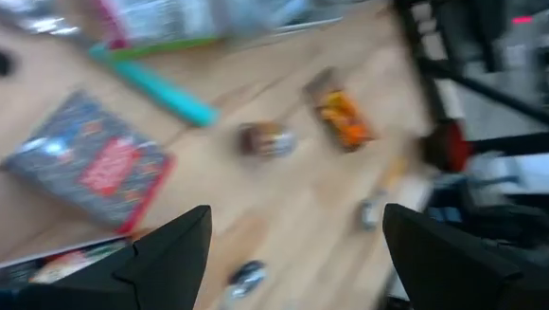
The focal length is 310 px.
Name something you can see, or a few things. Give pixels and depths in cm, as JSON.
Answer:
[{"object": "red box", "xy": [90, 170], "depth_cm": 18.8}, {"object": "teal-handled utensil", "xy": [160, 88], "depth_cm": 25.8}]

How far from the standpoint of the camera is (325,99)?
428 millimetres

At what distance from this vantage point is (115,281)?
2.24 inches

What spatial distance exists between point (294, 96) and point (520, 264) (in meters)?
0.341

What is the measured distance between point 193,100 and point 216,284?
0.174 meters

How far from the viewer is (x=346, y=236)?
431mm

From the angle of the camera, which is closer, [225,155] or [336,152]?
[225,155]

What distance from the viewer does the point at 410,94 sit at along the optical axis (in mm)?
624

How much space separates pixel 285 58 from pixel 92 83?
0.738 feet

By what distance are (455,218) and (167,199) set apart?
772 millimetres

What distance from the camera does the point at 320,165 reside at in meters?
0.409

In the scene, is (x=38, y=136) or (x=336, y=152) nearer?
(x=38, y=136)

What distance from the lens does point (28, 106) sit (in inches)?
8.10

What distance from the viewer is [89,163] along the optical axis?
0.188 m

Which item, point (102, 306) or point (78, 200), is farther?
point (78, 200)

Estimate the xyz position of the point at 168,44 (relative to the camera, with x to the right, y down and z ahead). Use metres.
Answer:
(-0.085, -0.089, 0.247)

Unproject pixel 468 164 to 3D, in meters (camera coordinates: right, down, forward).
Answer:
(0.407, 0.020, 0.644)

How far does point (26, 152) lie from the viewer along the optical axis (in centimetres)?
16.7
